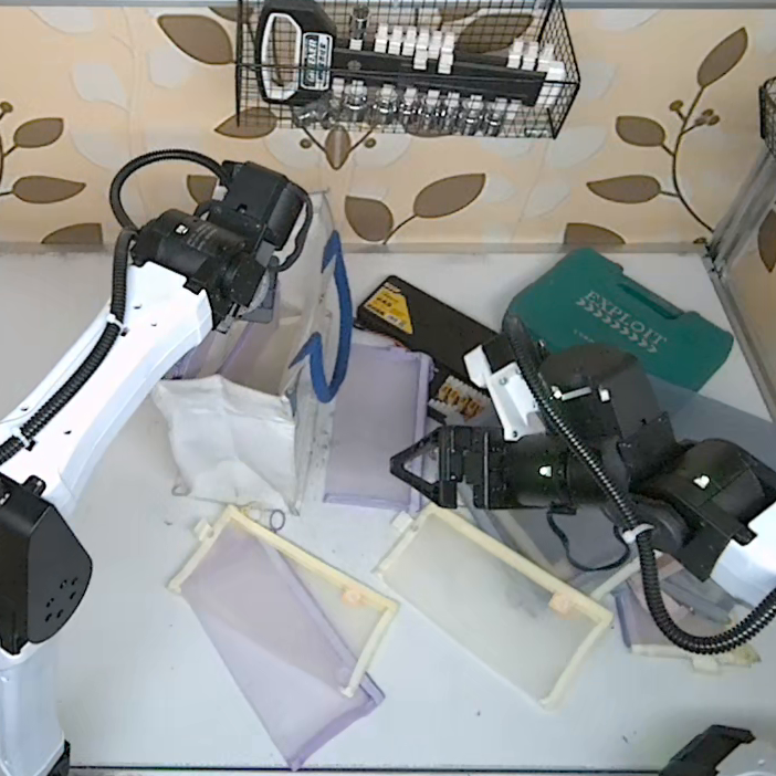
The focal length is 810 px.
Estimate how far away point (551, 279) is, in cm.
113.6
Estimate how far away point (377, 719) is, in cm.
82.0
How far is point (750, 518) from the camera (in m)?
0.51
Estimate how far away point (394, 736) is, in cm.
80.6
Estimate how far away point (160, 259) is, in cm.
58.6
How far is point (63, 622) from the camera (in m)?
0.55
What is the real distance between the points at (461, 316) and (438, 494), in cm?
52.1
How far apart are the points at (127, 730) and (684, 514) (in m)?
0.62
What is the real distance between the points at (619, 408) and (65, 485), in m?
0.37
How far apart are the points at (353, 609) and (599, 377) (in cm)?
44.7
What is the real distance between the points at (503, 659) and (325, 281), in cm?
44.7
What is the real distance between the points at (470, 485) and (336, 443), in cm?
37.2
